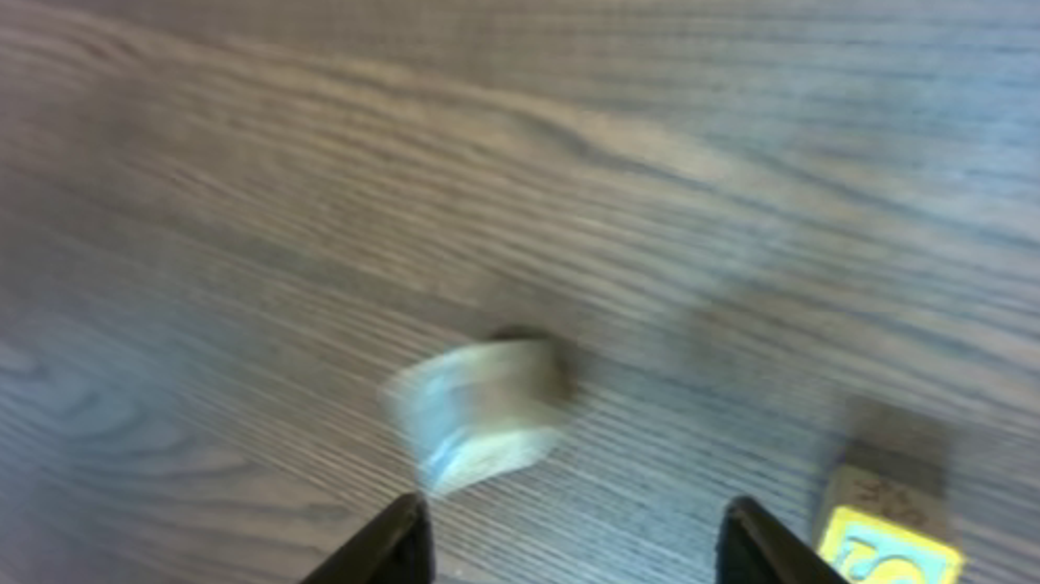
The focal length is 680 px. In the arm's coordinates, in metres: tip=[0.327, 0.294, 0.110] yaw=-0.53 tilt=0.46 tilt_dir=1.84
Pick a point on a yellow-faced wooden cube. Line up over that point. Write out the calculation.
Yellow-faced wooden cube: pixel (886, 545)
Spot straight below the gripper: (703, 359)
Offset right in the image ≈ 0.050 m
Offset up in the image ≈ -0.033 m
Image right, in the arm's axes = (cos(yaw), sin(yaw)) = (cos(-0.53), sin(-0.53)) = (0.863, -0.506)
Image up, in the arm's axes = (-sin(yaw), cos(yaw)) = (0.506, 0.863)
Move = offset right × image right + offset up × image up = 0.050 × (0.863, -0.506) + (-0.033) × (0.506, 0.863) = (0.026, -0.054) m
New position = tip + move = (0.327, 0.294) + (0.026, -0.054) = (0.353, 0.240) m
Length of the move = √(0.026² + (-0.054)²) = 0.060 m
Lined up before moving (within 0.02 m)? 0.060 ≥ 0.02, so no
